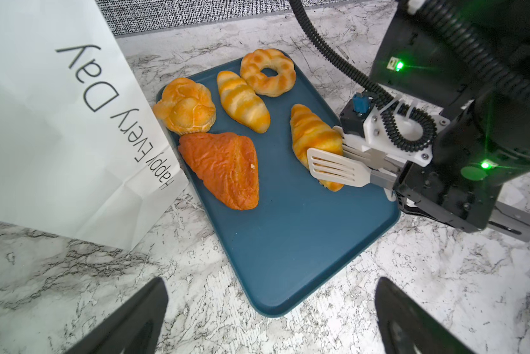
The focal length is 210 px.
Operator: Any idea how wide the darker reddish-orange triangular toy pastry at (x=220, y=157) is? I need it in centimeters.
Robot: Best guess: 9 centimeters.
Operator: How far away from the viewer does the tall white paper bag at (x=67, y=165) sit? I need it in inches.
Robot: Looks like 6 inches.
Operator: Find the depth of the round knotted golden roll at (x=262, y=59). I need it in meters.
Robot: Estimated at 0.40 meters.
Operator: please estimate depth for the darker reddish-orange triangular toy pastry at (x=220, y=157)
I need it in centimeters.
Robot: I'd estimate 29 centimeters.
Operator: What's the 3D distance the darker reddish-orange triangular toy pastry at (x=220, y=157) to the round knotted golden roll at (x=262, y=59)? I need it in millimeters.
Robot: Approximately 216 millimeters.
